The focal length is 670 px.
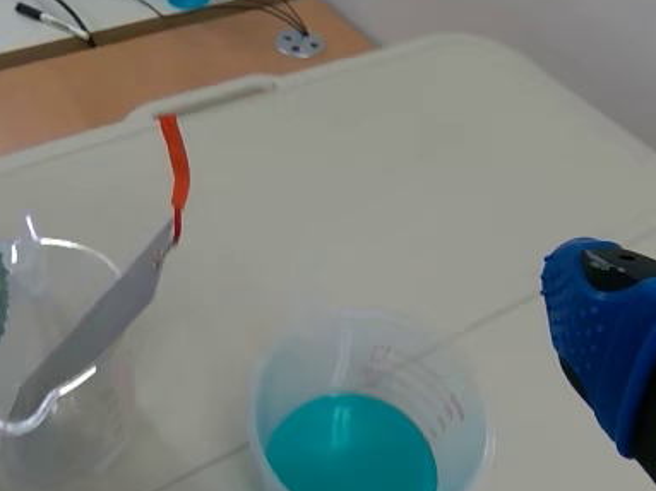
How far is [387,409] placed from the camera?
0.32 metres

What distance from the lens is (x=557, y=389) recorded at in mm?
372

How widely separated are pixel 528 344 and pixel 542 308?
0.03 m

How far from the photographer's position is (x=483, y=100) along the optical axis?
1.802 ft

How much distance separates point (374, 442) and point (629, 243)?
24.4 centimetres

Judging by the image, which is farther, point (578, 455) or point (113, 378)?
point (578, 455)

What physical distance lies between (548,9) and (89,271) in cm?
59.7

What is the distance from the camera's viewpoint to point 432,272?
423mm

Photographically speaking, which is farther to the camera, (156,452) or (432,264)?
(432,264)

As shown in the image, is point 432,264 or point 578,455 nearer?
point 578,455

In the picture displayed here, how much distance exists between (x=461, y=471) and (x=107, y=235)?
10.38 inches

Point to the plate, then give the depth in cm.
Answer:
(113,310), 25.3 cm

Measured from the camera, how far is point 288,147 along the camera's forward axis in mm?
492

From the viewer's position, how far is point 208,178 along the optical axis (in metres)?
0.46

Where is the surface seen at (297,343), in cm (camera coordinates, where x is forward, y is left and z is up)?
(29.8, 1.4, -4.3)

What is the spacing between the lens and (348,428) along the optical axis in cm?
32.1

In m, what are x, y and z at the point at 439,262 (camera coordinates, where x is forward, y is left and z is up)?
(0.429, -0.071, -0.011)

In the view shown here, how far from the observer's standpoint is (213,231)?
0.43m
